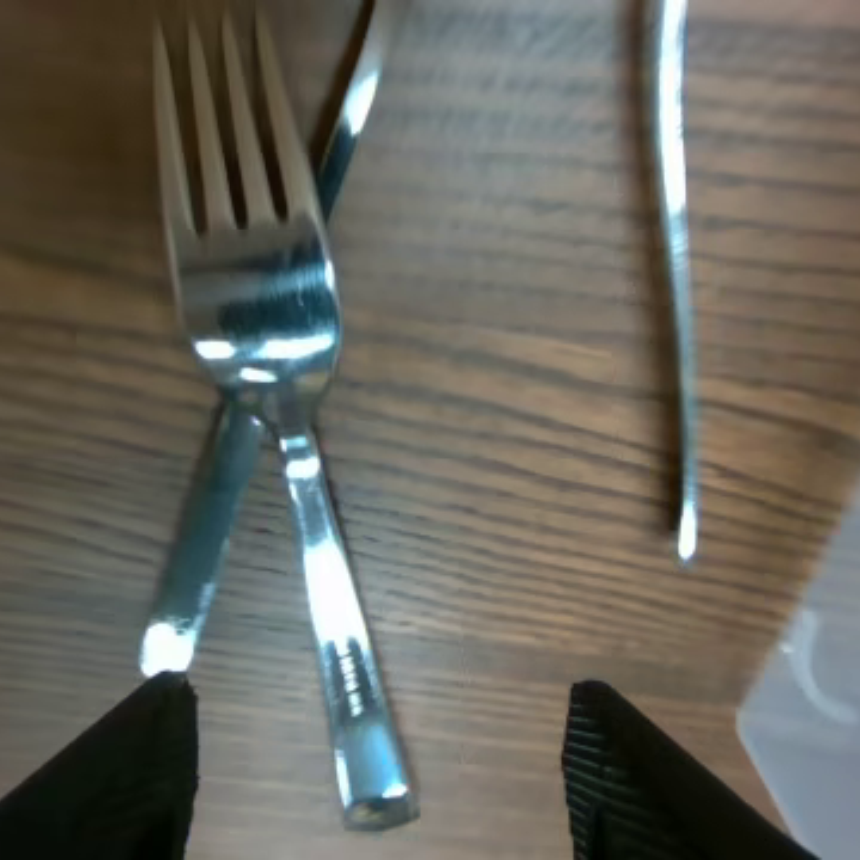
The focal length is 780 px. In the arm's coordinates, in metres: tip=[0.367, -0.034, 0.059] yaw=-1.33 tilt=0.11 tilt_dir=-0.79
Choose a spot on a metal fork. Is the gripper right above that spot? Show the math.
Metal fork: pixel (259, 302)
Where the gripper would land: (348, 463)
Offset right in the picture ≈ -0.015 m
Offset up in the picture ≈ 0.038 m
Picture right, in the arm's axes = (cos(yaw), sin(yaw)) = (cos(-1.33), sin(-1.33)) = (0.238, -0.971)
Picture up, in the arm's axes = (-sin(yaw), cos(yaw)) = (0.971, 0.238)
Move = offset right * picture right + offset up * picture up = -0.015 * (0.238, -0.971) + 0.038 * (0.971, 0.238) = (0.033, 0.024) m
New position = tip + move = (0.367, -0.034) + (0.033, 0.024) = (0.400, -0.010) m
Length of the move = sqrt(0.033^2 + 0.024^2) = 0.041 m
Lined up (within 0.02 m)? 0.041 >= 0.02, so no
